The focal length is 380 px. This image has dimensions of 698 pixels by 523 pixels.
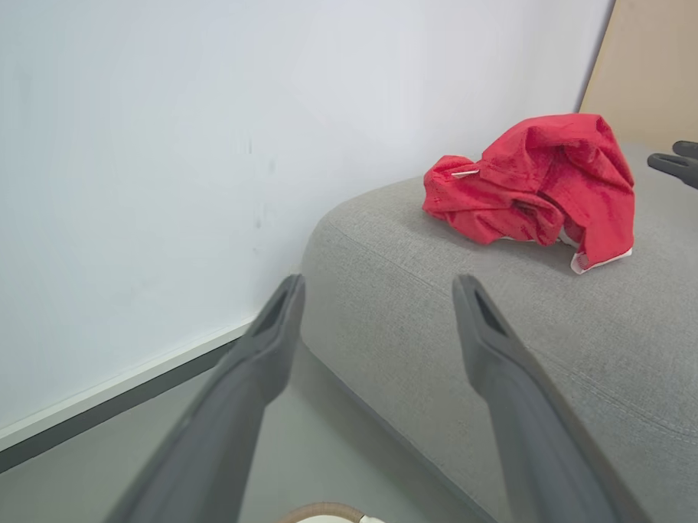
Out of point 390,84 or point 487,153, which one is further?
point 390,84

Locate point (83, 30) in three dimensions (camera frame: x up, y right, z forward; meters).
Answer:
(0.234, -0.270, 0.385)

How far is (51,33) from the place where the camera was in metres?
0.370

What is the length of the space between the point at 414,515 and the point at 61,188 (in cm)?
60.5

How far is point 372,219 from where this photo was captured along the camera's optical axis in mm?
500

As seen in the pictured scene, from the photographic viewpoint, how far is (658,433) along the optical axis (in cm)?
28.4

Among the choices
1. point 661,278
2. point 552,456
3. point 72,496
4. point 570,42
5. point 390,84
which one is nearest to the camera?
point 552,456

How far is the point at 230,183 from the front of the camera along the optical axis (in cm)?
56.6

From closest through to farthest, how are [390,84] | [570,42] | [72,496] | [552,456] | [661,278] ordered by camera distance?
[552,456] < [661,278] < [72,496] < [390,84] < [570,42]

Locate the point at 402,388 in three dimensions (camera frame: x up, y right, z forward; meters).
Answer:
(-0.155, 0.066, 0.444)

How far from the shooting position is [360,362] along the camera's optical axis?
489 mm

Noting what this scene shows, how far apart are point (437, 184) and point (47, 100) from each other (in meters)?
0.421

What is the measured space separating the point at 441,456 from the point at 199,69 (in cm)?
56.3

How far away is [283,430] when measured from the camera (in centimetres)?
58.6

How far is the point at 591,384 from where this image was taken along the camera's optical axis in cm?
31.6

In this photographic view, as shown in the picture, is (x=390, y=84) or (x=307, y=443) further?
(x=390, y=84)

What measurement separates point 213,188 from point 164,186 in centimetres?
6.8

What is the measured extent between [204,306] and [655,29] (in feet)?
4.814

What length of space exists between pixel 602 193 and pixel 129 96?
552 millimetres

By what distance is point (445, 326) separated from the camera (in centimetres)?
39.5

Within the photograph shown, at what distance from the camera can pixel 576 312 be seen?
358 mm

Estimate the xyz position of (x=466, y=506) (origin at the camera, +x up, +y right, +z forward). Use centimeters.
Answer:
(-33.3, 15.9, 47.2)

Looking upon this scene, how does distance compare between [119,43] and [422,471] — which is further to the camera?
[422,471]
